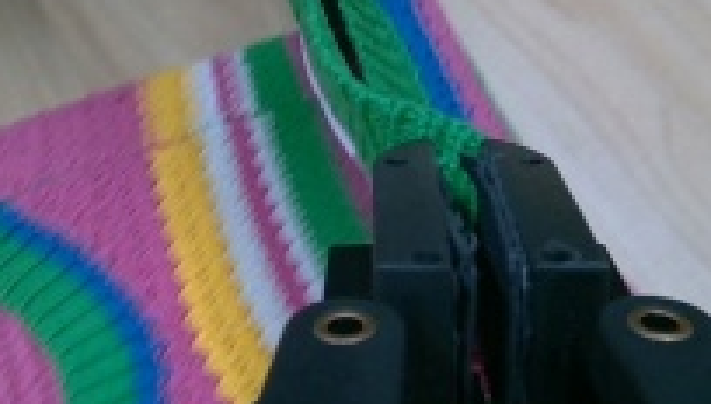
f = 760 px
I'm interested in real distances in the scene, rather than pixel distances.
Checking: how far is pixel column 74, row 165 from pixel column 74, row 144?
It's about 0.8 cm.
dist pixel column 371, row 388 to pixel column 332, row 315?
1.1 cm or so.
i need the depth for pixel column 74, row 144
The depth is 22.0 cm.
How much farther from the camera is pixel column 287, row 36 than pixel column 371, row 388?
Something like 17.0 cm.
